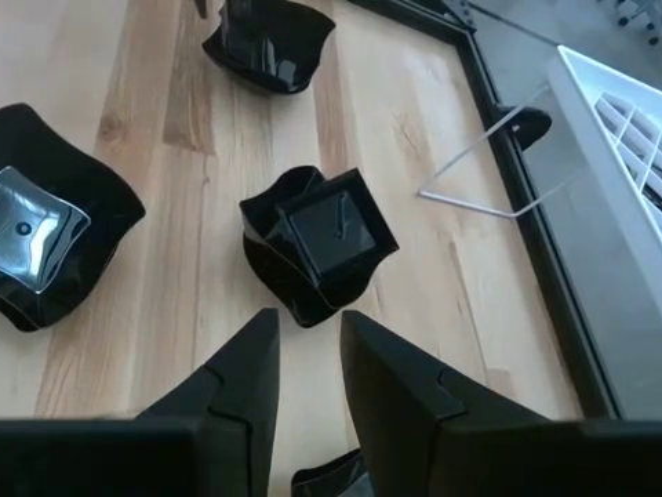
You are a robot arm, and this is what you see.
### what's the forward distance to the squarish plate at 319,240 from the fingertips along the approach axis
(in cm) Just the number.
18.6

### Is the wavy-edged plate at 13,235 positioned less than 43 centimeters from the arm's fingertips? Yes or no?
yes

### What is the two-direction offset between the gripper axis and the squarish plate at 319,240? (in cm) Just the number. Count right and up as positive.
(+2.3, -4.3)

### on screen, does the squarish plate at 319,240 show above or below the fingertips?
above

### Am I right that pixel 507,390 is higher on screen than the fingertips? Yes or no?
no

